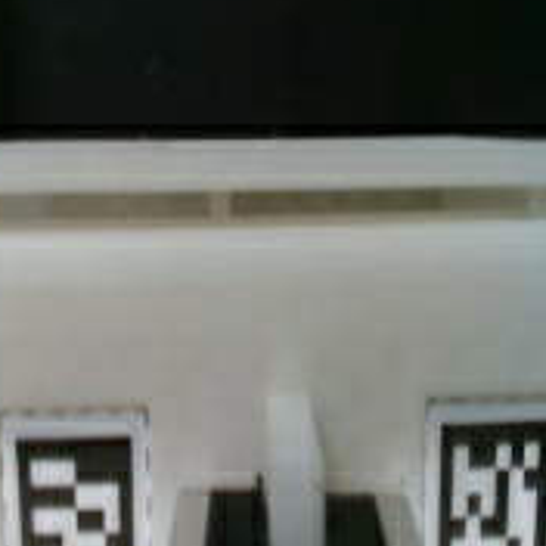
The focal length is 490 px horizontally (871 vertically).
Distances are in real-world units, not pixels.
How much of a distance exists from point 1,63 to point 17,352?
0.174 feet

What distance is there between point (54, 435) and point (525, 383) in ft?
0.336

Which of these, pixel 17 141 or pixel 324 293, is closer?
pixel 324 293

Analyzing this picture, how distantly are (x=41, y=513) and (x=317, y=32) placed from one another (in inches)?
3.77

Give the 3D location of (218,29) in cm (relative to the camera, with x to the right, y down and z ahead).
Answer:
(-1.5, -3.7, 13.3)

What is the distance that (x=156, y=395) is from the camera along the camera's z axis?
104mm

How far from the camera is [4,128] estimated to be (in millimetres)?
131

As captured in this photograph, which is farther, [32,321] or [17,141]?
[17,141]

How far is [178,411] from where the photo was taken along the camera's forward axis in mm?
105

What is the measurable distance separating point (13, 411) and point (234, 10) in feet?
0.255

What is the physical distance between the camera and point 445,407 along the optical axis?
10.9cm

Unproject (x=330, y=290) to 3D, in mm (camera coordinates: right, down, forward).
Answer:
(12, 2, 104)

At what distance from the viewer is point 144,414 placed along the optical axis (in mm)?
105

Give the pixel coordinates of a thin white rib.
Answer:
(290, 448)

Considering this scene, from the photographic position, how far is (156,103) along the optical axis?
0.133 metres

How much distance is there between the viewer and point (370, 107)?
0.137 m

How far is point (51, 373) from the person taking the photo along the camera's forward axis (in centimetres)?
10.2
